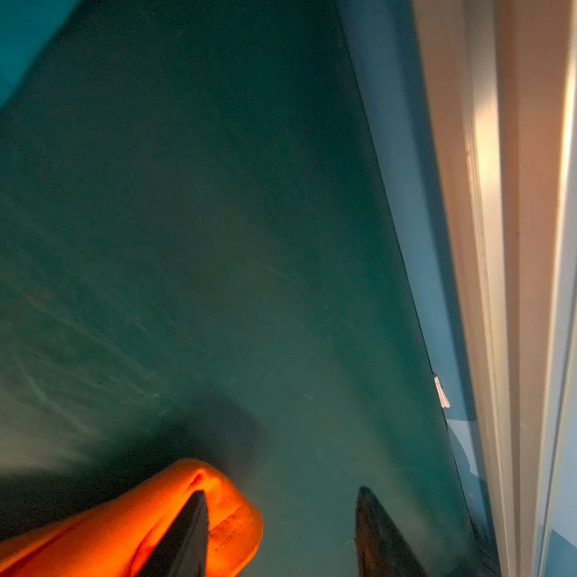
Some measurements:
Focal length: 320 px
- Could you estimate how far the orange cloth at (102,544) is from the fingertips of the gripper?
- That's about 5.8cm.
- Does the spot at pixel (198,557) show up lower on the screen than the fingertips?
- Yes.
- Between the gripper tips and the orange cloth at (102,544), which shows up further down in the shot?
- In the shot, the orange cloth at (102,544) appears further down.
